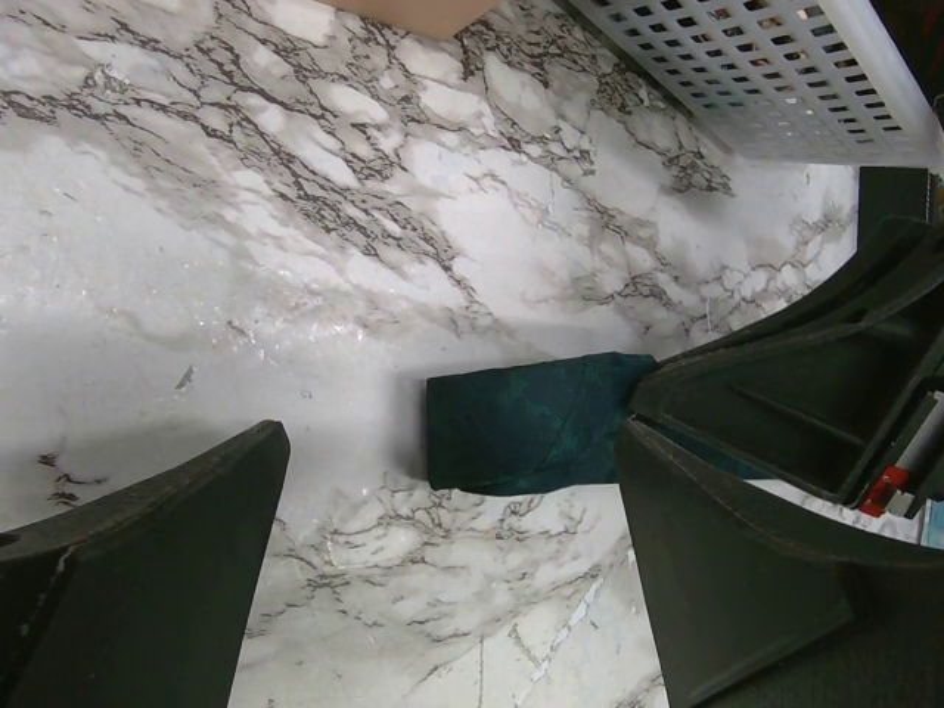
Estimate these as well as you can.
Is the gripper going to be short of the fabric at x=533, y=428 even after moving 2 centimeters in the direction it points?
yes
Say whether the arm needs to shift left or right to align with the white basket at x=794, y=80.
Right, that's it.
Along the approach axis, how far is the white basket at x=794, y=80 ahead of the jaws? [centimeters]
15.1 centimeters from the fingertips.
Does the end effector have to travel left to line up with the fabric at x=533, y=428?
no
